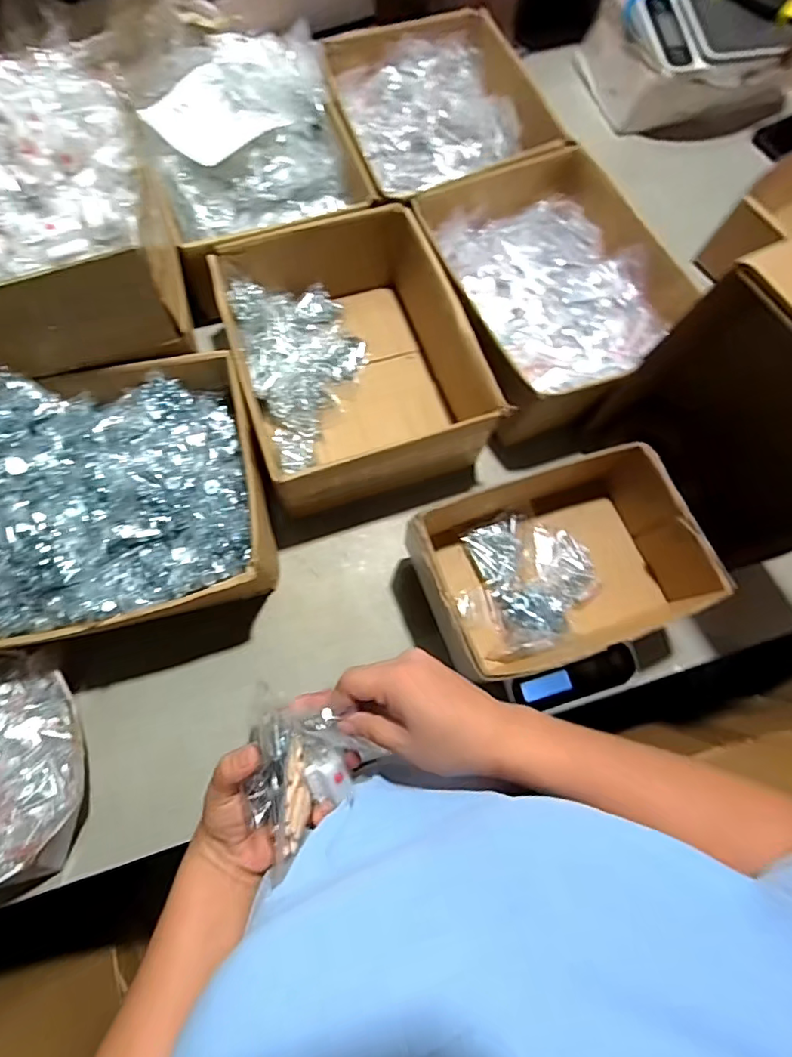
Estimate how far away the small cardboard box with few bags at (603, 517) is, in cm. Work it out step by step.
Edge pixels: (431, 610), (692, 515)
Physical size ≈ 28.0 cm
Size in the image = √((692 - 431)² + (610 - 515)²) = 278 px
Focal length ≈ 520 px
Distance = focal length × physical size / size in the image = 520 × 28.0 / 278 = 52.4 cm
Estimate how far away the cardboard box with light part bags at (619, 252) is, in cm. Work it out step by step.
Edge pixels: (495, 167), (583, 413)
Physical size ≈ 33.3 cm
Size in the image = √((583 - 495)² + (413 - 167)²) = 261 px
Distance = focal length × physical size / size in the image = 520 × 33.3 / 261 = 66.3 cm
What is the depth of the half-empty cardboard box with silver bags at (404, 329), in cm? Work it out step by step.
Edge pixels: (321, 220), (401, 487)
Physical size ≈ 34.1 cm
Size in the image = √((401 - 321)² + (487 - 220)²) = 279 px
Distance = focal length × physical size / size in the image = 520 × 34.1 / 279 = 63.6 cm
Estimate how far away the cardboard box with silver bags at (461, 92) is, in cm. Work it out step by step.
Edge pixels: (347, 126), (523, 65)
Physical size ≈ 27.9 cm
Size in the image = √((523 - 347)² + (126 - 65)²) = 186 px
Distance = focal length × physical size / size in the image = 520 × 27.9 / 186 = 78.0 cm
